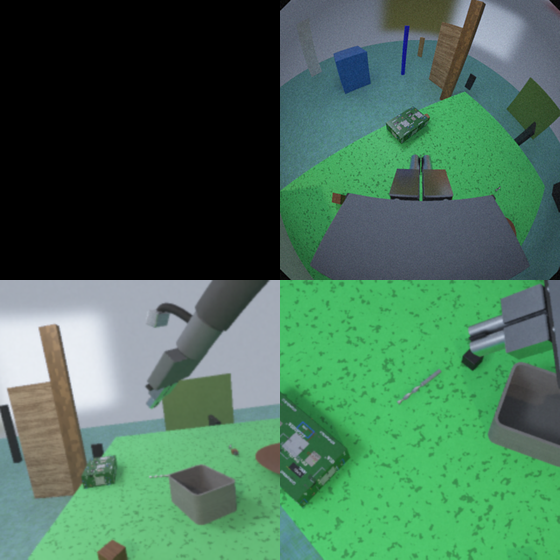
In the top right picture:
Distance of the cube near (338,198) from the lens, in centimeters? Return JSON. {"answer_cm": 23.6}
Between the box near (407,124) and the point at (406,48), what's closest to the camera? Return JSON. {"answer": "box near (407,124)"}
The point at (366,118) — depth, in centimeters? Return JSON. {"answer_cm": 130.4}
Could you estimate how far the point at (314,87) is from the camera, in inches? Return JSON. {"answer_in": 60.6}
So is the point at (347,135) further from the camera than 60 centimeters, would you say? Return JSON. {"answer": true}
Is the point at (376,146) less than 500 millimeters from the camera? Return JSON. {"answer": true}
